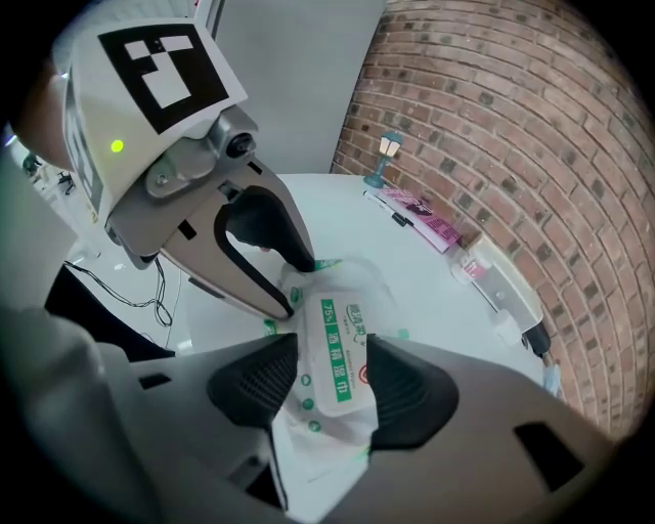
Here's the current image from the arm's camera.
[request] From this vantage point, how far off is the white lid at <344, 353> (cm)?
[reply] 10.8 cm
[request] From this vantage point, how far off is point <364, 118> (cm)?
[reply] 48.7 cm
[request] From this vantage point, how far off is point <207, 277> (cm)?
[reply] 7.2 cm
